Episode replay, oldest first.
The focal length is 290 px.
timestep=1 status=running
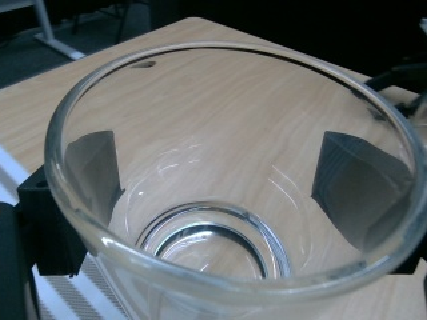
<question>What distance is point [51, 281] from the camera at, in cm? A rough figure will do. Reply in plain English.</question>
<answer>Seen from the camera, point [51, 281] lies at a depth of 22 cm.</answer>
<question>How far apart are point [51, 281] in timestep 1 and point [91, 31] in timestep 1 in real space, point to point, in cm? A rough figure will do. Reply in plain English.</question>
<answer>As the crow flies, point [51, 281] in timestep 1 to point [91, 31] in timestep 1 is 216 cm.</answer>
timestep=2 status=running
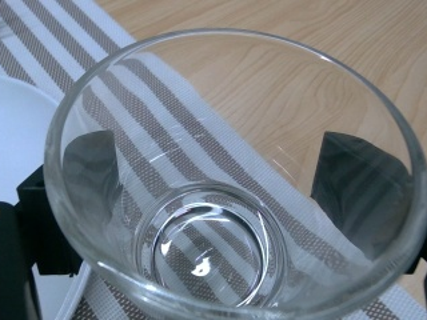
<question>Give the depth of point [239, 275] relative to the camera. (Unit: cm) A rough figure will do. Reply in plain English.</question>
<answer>The camera is separated from point [239, 275] by 15 cm.</answer>
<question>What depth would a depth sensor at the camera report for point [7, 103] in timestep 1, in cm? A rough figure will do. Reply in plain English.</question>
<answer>Point [7, 103] in timestep 1 has a depth from the camera of 38 cm.</answer>
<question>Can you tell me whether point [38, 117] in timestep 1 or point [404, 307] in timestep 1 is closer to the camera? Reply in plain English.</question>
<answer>Out of point [38, 117] in timestep 1 and point [404, 307] in timestep 1, closest to the camera is point [404, 307] in timestep 1.</answer>
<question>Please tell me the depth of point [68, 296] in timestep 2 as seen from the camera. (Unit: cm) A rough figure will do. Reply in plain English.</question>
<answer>Measured from the camera, point [68, 296] in timestep 2 is 12 cm away.</answer>
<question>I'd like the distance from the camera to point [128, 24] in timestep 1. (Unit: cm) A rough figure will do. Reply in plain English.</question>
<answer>Point [128, 24] in timestep 1 sits 203 cm from the camera.</answer>
